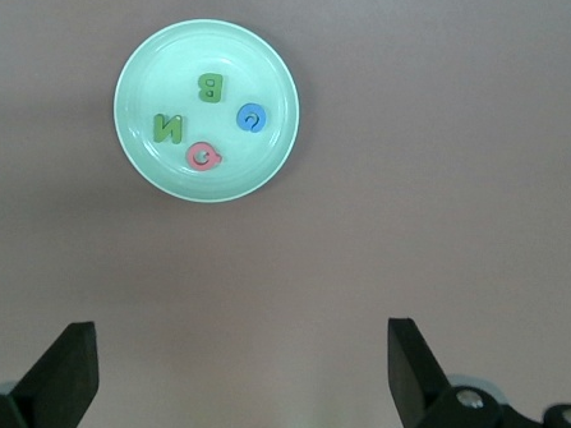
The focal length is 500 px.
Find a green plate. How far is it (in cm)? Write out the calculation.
Pixel: (205, 102)
Opposite edges: (114, 110), (298, 110)
Size in the image = 298 - 114 = 184 px
Real size ≈ 19.8 cm
Distance from the camera = focal length * real size / size in the image = 500 * 19.8 / 184 = 53.8 cm
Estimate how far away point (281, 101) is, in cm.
54.7
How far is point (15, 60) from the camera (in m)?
0.54
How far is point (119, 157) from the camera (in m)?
0.56
